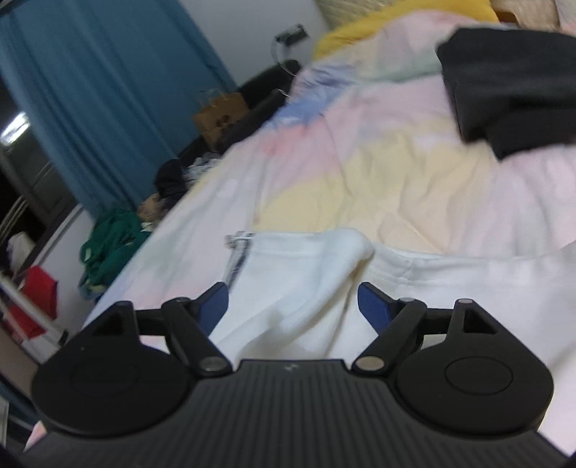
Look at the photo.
What is the distance between the camera and point (164, 279)? Answer in centimetres.
39.0 cm
Who is nearer to the camera, point (497, 147) or point (269, 48)?
point (497, 147)
how far is point (403, 171) from point (187, 281) in real life
Answer in centimetres.
32.2 cm
As seen in the photo, which lies farther from the camera: point (296, 135) or point (187, 281)?
point (296, 135)
For the log: distance between point (497, 147) and point (230, 42)? Answer in centimetres.
179.5 cm
Point (230, 42) and point (403, 171): which one is nearer to the camera?
point (403, 171)
